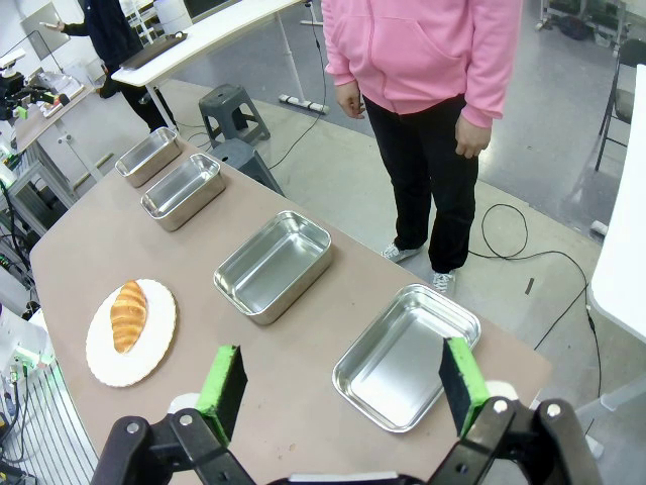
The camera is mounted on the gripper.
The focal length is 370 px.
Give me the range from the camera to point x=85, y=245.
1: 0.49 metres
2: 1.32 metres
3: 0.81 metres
3
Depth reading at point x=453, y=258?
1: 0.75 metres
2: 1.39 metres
2
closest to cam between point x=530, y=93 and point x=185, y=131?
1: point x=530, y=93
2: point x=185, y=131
1
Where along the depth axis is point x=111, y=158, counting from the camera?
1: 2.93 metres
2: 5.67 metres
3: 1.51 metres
1
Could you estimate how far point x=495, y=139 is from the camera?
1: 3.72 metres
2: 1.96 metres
2
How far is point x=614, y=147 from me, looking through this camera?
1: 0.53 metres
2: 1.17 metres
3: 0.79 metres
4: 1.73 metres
4
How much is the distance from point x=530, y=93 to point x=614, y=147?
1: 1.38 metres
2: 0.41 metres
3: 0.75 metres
3
